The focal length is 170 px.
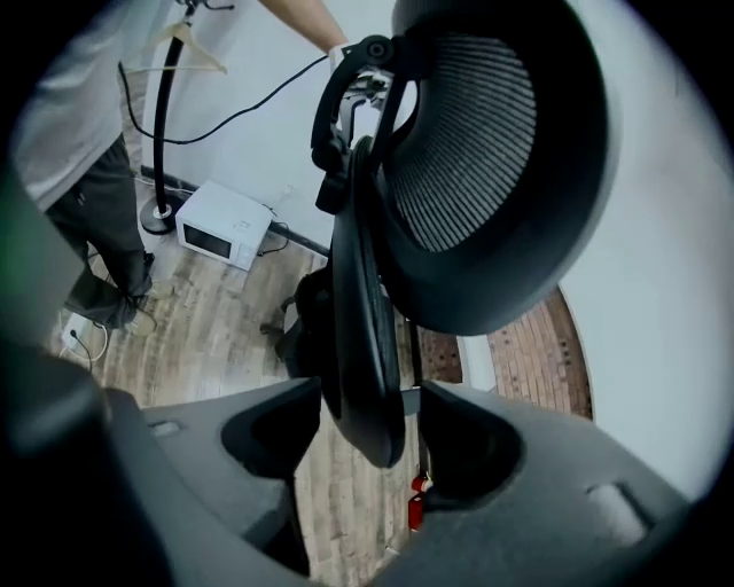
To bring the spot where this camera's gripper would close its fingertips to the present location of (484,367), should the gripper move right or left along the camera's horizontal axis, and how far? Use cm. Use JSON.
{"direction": "right", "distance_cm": 89.2}

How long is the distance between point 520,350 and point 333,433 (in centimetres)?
155.7

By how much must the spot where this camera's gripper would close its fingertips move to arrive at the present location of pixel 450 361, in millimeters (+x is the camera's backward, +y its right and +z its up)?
(-1471, 834, -647)

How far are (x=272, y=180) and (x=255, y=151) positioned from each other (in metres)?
0.199

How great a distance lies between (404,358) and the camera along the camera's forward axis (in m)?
1.753

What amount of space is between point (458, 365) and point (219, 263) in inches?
83.37

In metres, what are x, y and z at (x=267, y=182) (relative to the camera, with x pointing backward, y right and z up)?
(-0.872, -0.613, 0.671)

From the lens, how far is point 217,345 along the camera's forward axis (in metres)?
0.734

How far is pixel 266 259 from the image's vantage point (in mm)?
1112

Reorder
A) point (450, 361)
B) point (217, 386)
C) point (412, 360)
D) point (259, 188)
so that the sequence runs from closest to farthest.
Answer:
point (217, 386) < point (259, 188) < point (450, 361) < point (412, 360)

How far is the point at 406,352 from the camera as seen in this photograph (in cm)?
181.2

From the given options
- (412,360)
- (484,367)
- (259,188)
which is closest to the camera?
(259,188)

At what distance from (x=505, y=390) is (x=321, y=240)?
1.950 metres

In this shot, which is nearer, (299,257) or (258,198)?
(258,198)

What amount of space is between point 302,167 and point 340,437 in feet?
5.651

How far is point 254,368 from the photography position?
0.826 metres

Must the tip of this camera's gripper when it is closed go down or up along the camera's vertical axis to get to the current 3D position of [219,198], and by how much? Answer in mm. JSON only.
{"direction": "up", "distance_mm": 603}

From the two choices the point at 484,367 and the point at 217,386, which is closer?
the point at 217,386

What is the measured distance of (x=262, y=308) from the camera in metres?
0.983

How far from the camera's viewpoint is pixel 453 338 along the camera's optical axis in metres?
1.624

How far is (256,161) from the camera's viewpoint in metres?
0.741

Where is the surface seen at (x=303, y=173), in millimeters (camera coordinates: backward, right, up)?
(-858, -374, 689)

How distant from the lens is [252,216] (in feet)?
2.795

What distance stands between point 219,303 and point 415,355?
71.86 inches

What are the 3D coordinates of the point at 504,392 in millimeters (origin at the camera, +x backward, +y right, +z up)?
(-1076, 1108, -819)

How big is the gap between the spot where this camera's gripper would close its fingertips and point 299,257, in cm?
136.2

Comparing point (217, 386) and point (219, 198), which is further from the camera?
point (219, 198)
